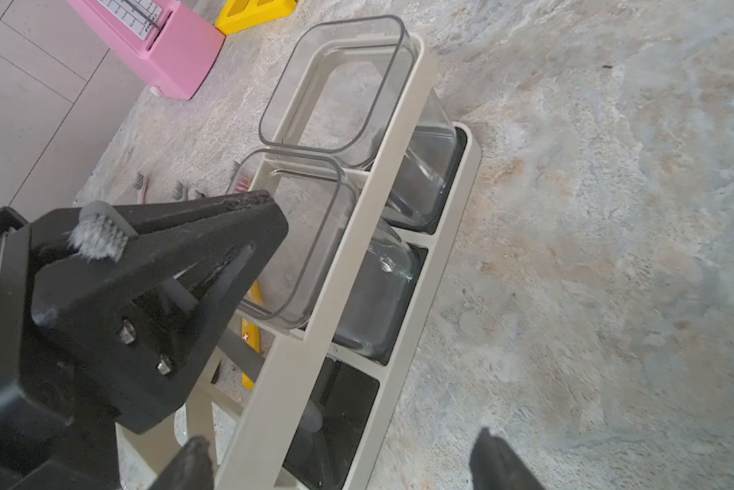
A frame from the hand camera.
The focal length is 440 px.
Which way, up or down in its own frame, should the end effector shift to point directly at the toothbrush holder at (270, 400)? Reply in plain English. Shift down.
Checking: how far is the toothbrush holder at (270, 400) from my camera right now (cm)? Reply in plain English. Depth: 18.2 cm.
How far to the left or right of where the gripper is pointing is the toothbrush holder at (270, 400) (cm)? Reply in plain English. Looks like 3.0 cm left.
